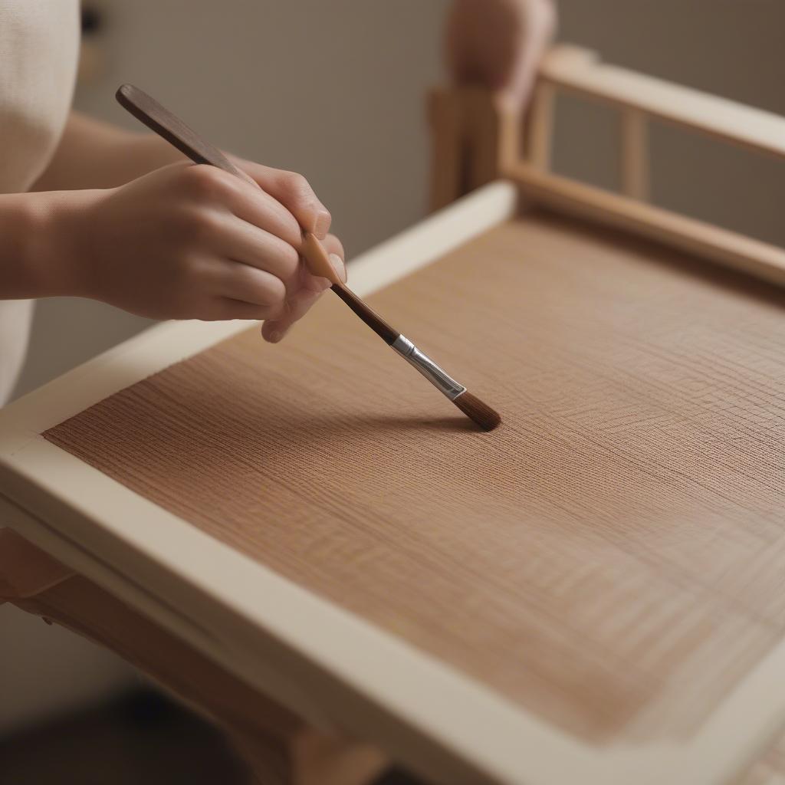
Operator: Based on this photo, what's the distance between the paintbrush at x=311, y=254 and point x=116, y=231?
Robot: Roughly 8.3cm.
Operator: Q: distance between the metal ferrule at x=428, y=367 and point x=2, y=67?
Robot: Roughly 23.5cm.
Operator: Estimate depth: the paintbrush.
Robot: Roughly 72.0cm.
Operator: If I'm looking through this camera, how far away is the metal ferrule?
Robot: Roughly 76.0cm.
